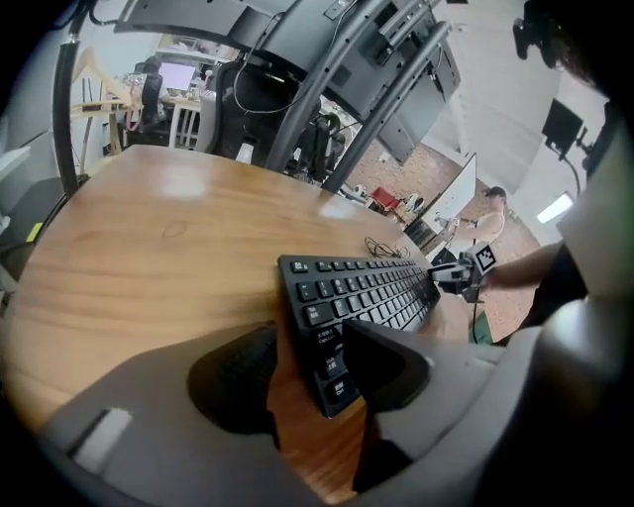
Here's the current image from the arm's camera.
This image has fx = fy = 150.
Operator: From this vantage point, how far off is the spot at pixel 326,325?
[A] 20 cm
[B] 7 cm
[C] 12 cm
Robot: [C] 12 cm
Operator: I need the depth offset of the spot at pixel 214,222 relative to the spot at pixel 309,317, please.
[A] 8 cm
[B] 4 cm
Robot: [B] 4 cm
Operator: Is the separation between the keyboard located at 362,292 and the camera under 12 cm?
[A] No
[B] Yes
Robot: [A] No
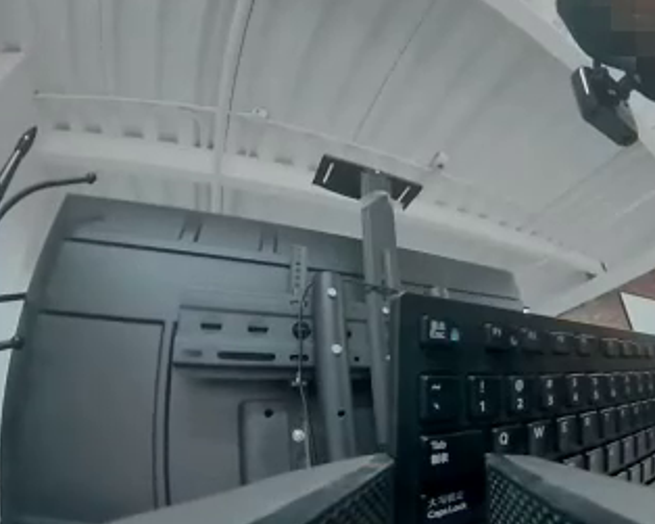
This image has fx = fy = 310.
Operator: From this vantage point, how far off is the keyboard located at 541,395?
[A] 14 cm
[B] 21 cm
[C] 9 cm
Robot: [C] 9 cm
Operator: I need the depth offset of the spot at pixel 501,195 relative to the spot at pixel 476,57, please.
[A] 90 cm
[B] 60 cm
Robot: [A] 90 cm
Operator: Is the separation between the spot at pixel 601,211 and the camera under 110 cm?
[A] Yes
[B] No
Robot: [B] No
